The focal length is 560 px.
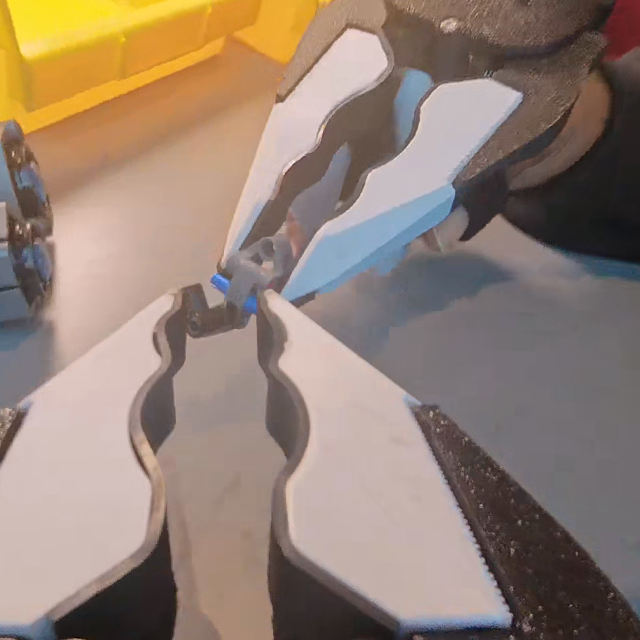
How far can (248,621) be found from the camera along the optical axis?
0.162 metres

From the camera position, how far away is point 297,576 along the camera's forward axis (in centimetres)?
7.0

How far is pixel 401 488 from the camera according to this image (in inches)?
3.24

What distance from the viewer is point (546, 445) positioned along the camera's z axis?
250 mm

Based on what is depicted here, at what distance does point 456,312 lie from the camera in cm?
29.1

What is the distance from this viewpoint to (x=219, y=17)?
1.152 ft

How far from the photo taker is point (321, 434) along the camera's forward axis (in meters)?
0.090

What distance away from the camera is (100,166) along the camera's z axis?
0.930 feet

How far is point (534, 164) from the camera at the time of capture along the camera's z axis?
28.5cm
